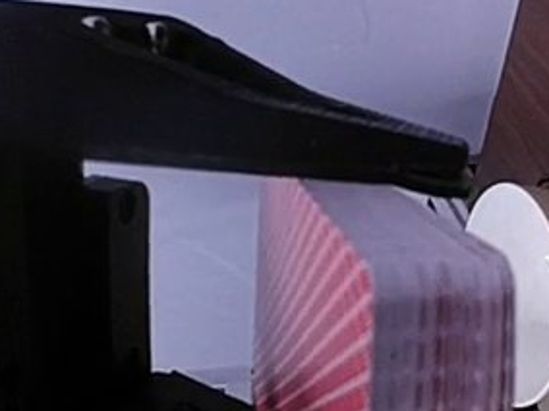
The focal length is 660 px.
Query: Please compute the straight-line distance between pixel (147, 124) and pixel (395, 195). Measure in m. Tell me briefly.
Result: Measured point to point, pixel (147, 124) and pixel (395, 195) are 0.036 m apart.
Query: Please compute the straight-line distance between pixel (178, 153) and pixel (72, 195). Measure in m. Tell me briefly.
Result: Measured point to point, pixel (178, 153) and pixel (72, 195) are 0.050 m apart.
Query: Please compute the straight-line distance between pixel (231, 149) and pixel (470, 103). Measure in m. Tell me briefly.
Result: Measured point to point, pixel (231, 149) and pixel (470, 103) are 0.489 m apart.
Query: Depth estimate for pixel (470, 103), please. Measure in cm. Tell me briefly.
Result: The distance from the camera to pixel (470, 103) is 54.2 cm.
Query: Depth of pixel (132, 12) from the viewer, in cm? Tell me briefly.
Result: The camera is separated from pixel (132, 12) by 12.4 cm.
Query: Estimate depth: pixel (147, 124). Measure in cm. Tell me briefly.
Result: Pixel (147, 124) appears at a camera distance of 9.2 cm.
